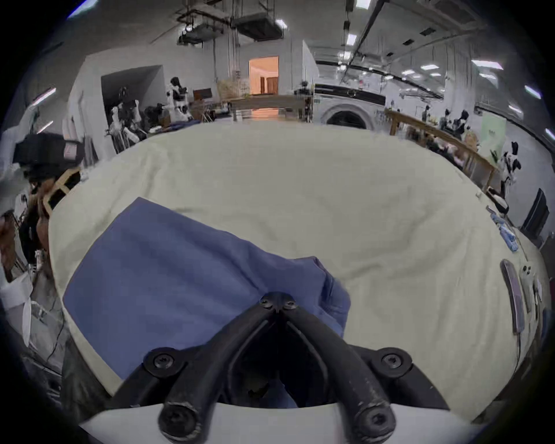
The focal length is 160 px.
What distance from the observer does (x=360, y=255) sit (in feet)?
0.487

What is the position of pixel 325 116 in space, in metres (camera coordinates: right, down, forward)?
(0.389, -0.847, 1.110)

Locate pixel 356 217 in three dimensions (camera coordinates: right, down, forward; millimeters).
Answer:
(99, -6, 191)

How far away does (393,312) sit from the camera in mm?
104

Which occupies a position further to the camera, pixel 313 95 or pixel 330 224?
pixel 313 95

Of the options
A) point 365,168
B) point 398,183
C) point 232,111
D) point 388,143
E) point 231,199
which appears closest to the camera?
point 231,199

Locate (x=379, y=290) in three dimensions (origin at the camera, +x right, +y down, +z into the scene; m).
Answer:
(0.091, 0.061, 0.121)

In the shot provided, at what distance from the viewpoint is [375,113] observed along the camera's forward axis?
0.953m

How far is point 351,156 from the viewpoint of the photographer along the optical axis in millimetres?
356

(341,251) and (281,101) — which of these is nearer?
(341,251)

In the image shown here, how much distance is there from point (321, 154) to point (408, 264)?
0.305 meters

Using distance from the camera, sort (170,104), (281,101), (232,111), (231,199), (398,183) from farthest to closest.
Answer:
(170,104), (232,111), (281,101), (398,183), (231,199)

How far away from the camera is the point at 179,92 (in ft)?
7.833

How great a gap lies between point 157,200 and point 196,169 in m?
0.111

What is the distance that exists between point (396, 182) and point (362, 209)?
14.8cm

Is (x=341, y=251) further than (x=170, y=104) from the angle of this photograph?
No

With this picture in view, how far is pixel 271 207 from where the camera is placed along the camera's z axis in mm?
204

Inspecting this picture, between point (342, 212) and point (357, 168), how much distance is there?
167 millimetres

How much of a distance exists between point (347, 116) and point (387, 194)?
3.996 ft

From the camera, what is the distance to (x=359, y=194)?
228 mm

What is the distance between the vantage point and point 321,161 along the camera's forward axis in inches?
12.59

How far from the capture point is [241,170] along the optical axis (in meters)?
0.289

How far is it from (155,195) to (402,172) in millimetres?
522
